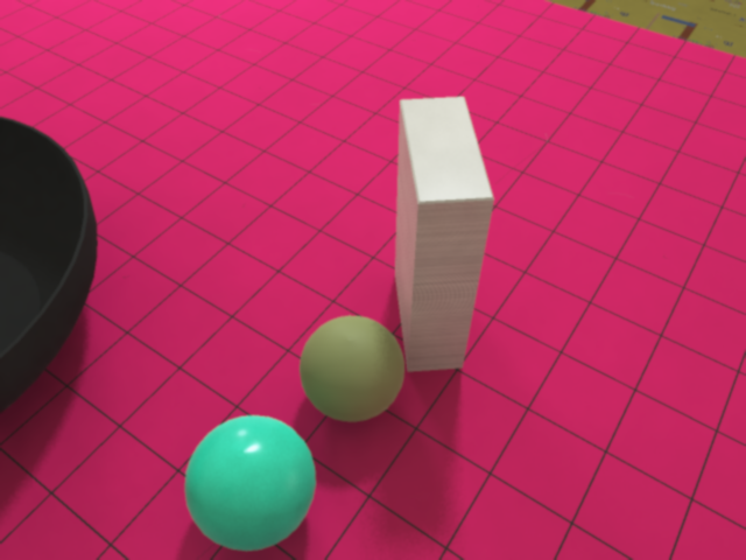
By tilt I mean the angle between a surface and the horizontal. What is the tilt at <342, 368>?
34 degrees.
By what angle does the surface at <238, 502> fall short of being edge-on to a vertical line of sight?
53 degrees.
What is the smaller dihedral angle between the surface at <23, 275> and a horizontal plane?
1 degree.
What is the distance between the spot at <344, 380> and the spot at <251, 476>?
62 mm.
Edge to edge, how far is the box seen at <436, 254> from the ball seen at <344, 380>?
6 mm.
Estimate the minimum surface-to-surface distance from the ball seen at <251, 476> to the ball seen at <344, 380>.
19 mm.
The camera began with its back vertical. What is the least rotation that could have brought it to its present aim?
50 degrees.
